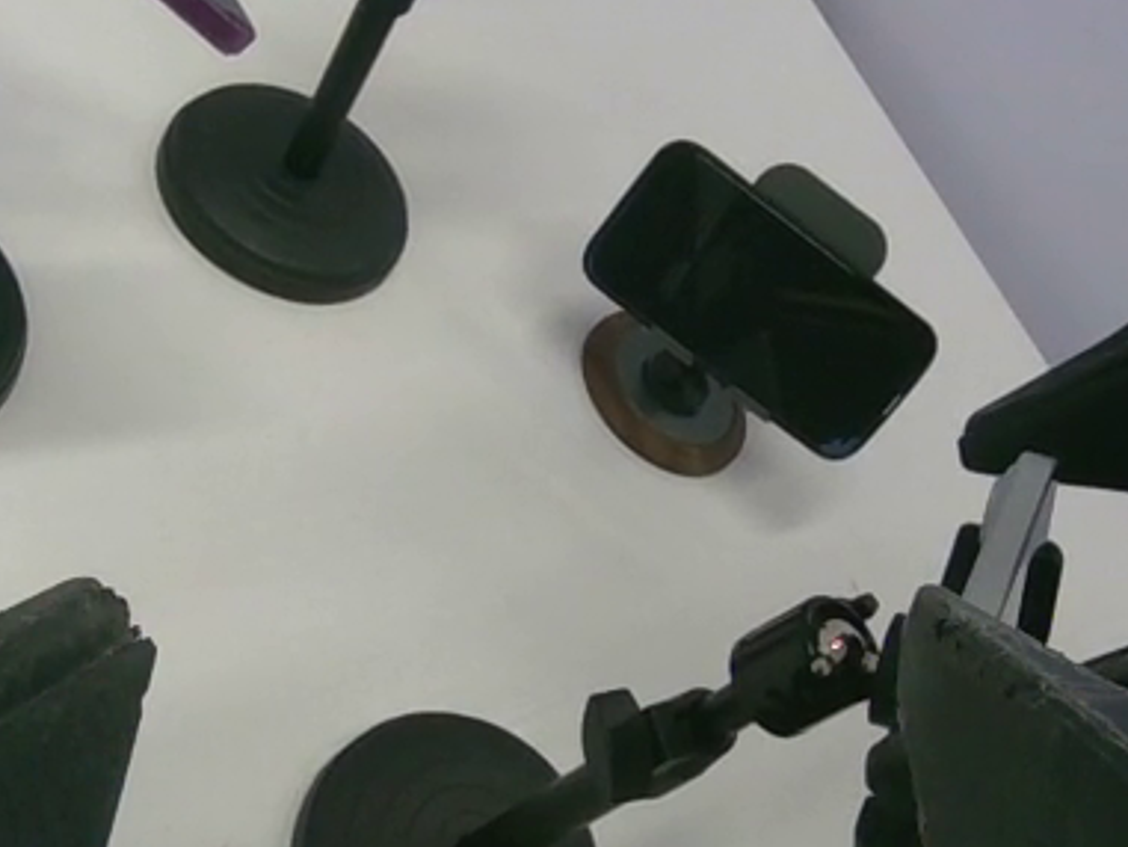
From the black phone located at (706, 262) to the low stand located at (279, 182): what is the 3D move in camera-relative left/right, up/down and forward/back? Left by 7.2 inches, then up by 1.3 inches, then back by 0.2 inches.
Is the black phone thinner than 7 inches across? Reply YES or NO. YES.
